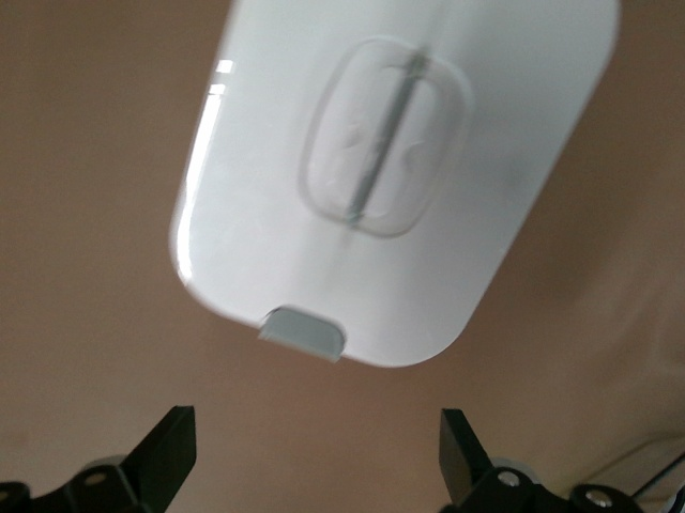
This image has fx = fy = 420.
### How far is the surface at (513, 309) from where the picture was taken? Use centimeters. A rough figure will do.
50 centimeters

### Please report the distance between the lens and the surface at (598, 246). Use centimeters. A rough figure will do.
49 centimeters

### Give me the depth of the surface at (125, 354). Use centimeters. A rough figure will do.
49 centimeters

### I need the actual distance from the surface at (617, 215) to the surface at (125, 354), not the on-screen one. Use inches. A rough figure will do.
24 inches

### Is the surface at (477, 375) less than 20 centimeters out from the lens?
nope

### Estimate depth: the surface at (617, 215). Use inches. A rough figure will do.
19 inches

